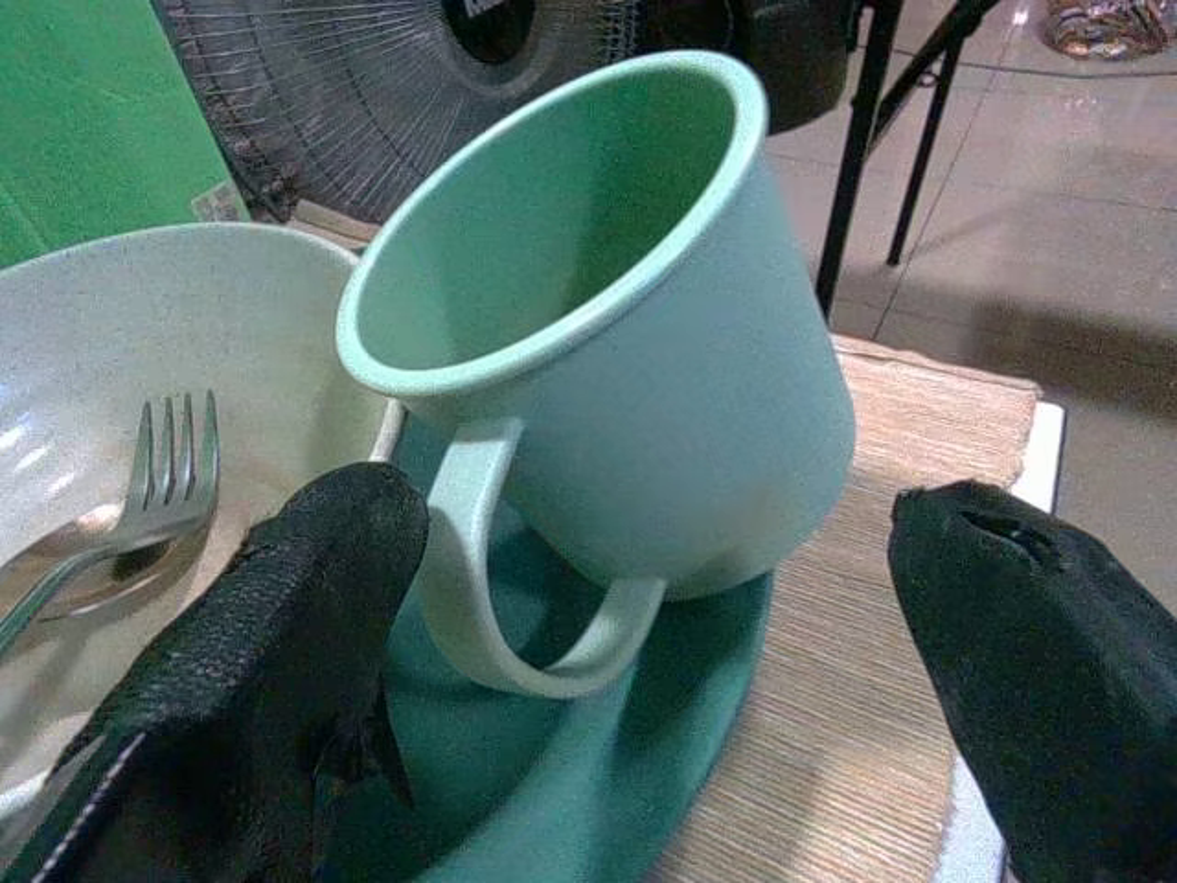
To close the gap between the green mug @ x=548, y=247 and the fork @ x=170, y=504 by moving only the green mug @ x=548, y=247, which way should the arm slide it in the image, left or right?
left
If you numbered the green mug @ x=548, y=247 and the fork @ x=170, y=504 from left to right, which would get number 1: the green mug @ x=548, y=247 or the fork @ x=170, y=504?
the fork
Reading the image line by line, starting at the top like a page of text, which of the fork @ x=170, y=504 or the green mug @ x=548, y=247 comes later?
the fork
